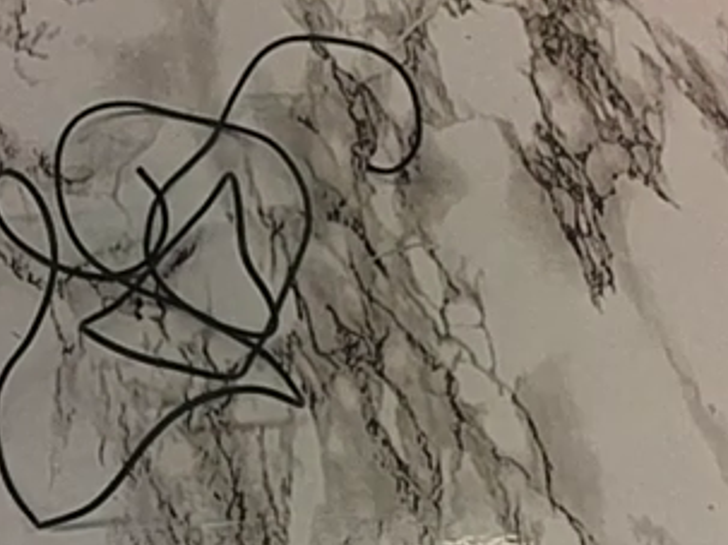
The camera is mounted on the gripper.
[request] What's the z-distance of point (618, 433) from the camera?
[reply] 0.256 m
[request] Which is at less depth: point (599, 82) or point (481, 486)?
[reply] point (481, 486)
[request] What distance separates point (99, 121) from the camera?
[reply] 0.259 m
